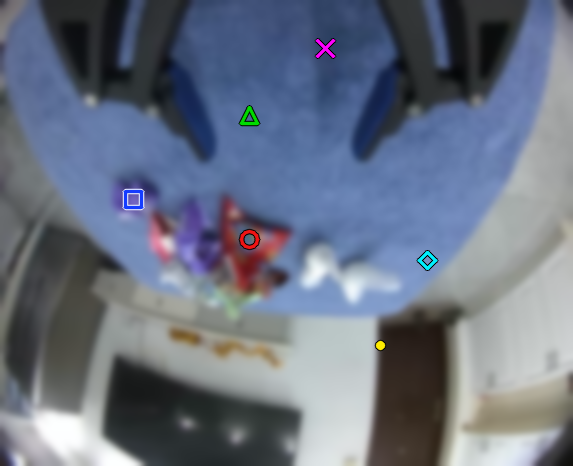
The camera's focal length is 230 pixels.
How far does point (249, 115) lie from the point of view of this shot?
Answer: ~150 mm
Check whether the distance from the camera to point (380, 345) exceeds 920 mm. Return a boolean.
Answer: true
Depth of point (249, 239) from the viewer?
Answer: ~232 mm
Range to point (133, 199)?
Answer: ~194 mm
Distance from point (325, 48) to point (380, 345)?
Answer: ~2382 mm
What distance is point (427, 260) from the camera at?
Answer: ~273 mm
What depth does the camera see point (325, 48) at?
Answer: ~105 mm
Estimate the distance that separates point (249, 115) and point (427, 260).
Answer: ~279 mm
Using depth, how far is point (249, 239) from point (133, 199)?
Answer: ~126 mm
